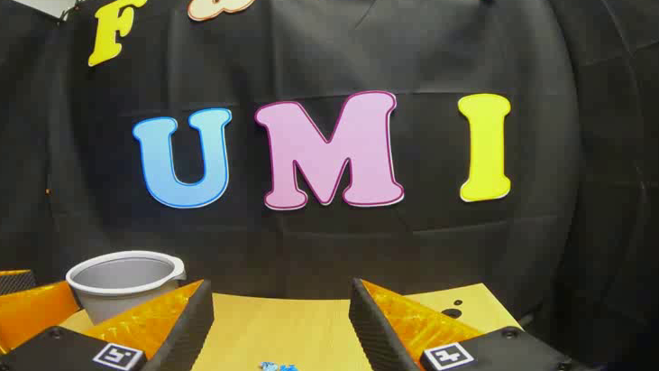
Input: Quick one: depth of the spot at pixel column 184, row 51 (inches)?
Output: 25.3 inches
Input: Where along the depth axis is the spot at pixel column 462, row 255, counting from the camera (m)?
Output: 0.713 metres
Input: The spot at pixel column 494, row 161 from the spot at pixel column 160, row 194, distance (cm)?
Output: 92.0 centimetres
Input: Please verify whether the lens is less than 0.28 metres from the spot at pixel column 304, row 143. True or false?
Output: false
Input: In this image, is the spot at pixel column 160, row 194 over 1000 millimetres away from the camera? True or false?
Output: false
